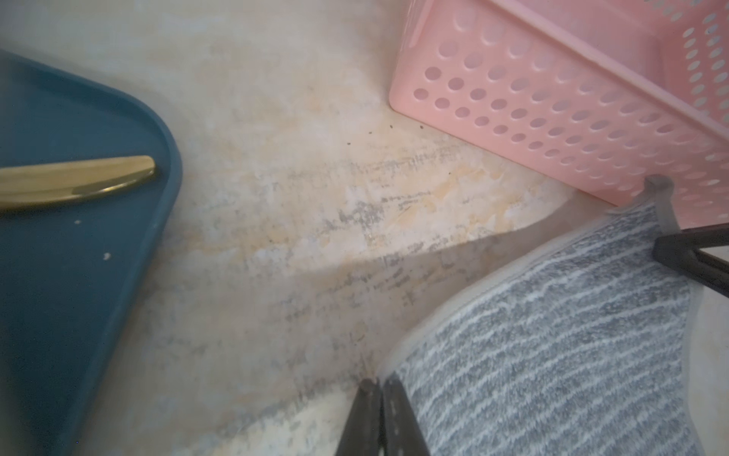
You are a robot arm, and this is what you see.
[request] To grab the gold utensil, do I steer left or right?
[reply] Left.
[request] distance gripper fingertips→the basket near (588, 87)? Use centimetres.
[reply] Roughly 16.5 centimetres.
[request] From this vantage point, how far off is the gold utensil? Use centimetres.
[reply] Roughly 10.3 centimetres.
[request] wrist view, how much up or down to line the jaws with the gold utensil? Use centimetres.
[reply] Up: 6.1 centimetres.
